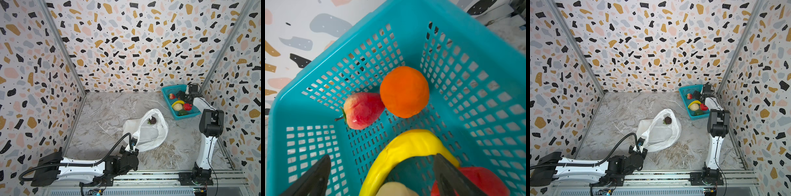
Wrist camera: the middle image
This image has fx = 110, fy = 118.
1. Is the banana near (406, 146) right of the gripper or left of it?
Right
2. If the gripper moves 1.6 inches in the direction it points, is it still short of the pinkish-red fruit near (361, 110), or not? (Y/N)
Y
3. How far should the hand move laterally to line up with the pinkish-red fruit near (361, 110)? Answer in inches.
Left by 1.2 inches
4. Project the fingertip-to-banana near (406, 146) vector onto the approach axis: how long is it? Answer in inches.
1.6 inches
